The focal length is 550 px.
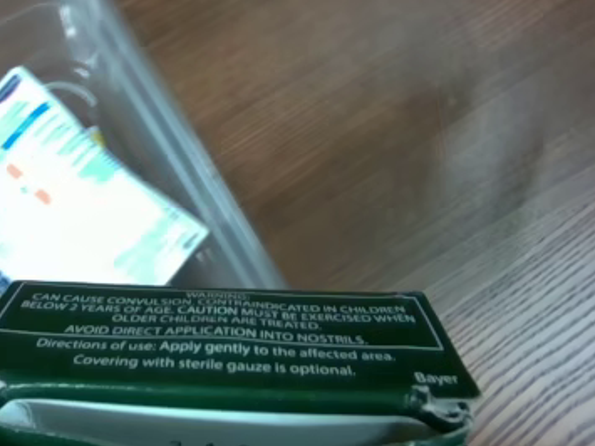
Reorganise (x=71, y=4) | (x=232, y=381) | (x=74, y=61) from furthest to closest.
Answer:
1. (x=74, y=61)
2. (x=71, y=4)
3. (x=232, y=381)

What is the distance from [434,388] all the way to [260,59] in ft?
0.926

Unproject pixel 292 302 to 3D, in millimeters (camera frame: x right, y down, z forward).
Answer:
(-1, 12, 81)

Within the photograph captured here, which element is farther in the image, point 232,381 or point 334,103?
point 334,103

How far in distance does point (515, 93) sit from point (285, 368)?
0.345 meters

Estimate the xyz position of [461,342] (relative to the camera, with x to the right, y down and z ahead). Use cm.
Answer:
(9.9, 7.4, 34.7)

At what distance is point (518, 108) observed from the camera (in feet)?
1.206

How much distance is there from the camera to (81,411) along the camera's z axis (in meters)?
0.061

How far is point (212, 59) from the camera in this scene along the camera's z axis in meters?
0.313

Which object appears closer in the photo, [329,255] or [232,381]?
[232,381]

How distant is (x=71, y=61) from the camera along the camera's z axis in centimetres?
29.0

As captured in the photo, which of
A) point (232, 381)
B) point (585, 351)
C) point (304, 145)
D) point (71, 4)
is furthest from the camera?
point (585, 351)

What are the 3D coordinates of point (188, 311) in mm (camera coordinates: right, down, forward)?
(-16, 13, 77)

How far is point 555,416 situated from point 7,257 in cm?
33.7

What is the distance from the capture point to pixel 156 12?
0.306 meters

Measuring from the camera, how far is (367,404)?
0.211 ft

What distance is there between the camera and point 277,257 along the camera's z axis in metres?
0.317

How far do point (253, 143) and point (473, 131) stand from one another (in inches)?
5.51

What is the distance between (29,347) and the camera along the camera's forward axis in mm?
65

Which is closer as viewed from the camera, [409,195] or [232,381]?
[232,381]

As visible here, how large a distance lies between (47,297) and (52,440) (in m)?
0.023

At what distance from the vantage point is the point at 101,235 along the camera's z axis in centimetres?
21.7

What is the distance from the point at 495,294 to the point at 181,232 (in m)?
0.217
